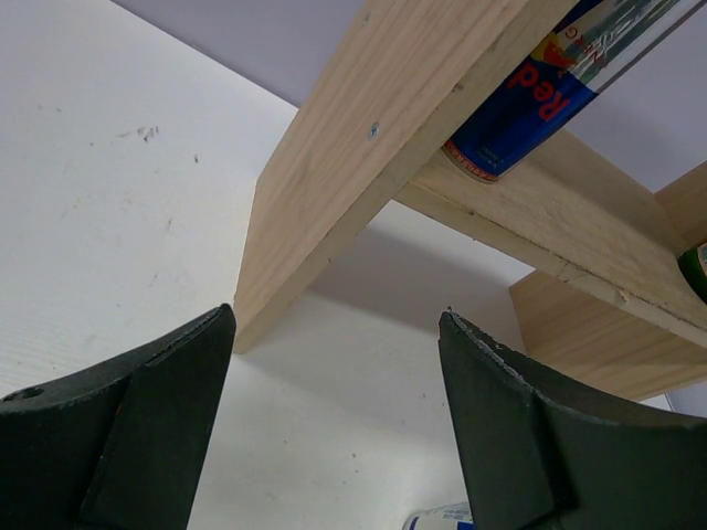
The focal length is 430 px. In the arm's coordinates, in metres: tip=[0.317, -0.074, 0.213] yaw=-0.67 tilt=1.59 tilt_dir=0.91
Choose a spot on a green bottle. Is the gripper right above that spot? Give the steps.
Green bottle: pixel (693, 262)
Where the gripper would land: (174, 462)
Error right in the picture: about 0.326 m
Error up in the picture: about 0.160 m
Picture right, in the arm's axes = (cos(yaw), sin(yaw)) = (cos(-0.67), sin(-0.67)) = (0.784, -0.621)
Picture up, in the arm's axes = (-sin(yaw), cos(yaw)) = (0.621, 0.784)
Move = error right * picture right + error up * picture up = 0.326 * (0.784, -0.621) + 0.160 * (0.621, 0.784) = (0.355, -0.077) m
Goal = tip + move = (0.317, -0.074) + (0.355, -0.077) = (0.672, -0.151) m
Length of the move = sqrt(0.355^2 + (-0.077)^2) = 0.363 m
Lined up (within 0.02 m)? 0.363 >= 0.02, so no
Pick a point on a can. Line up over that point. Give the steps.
Can: pixel (600, 39)
Where the gripper would land: (174, 462)
Error right in the picture: about 0.065 m
Error up in the picture: about 0.110 m
Picture right, in the arm's axes = (cos(yaw), sin(yaw)) = (cos(-0.67), sin(-0.67)) = (0.784, -0.621)
Picture up, in the arm's axes = (-sin(yaw), cos(yaw)) = (0.621, 0.784)
Move = error right * picture right + error up * picture up = 0.065 * (0.784, -0.621) + 0.110 * (0.621, 0.784) = (0.119, 0.046) m
Goal = tip + move = (0.317, -0.074) + (0.119, 0.046) = (0.436, -0.028) m
Length of the move = sqrt(0.119^2 + 0.046^2) = 0.128 m
Lined up already (within 0.02 m)? 0.128 >= 0.02, so no
